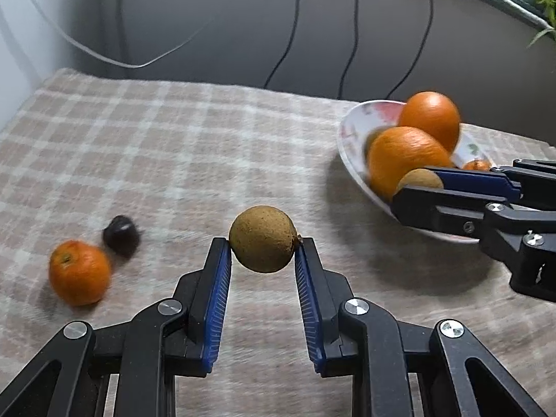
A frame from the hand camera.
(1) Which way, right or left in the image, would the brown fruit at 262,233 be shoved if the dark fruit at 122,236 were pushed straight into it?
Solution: Right
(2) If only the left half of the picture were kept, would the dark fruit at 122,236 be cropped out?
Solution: No
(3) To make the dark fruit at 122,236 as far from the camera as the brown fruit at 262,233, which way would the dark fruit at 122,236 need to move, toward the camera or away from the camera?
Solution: Toward the camera
